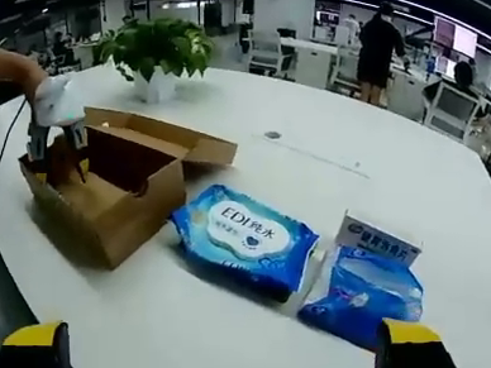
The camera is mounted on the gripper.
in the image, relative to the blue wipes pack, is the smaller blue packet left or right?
right
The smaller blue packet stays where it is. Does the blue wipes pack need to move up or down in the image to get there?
down
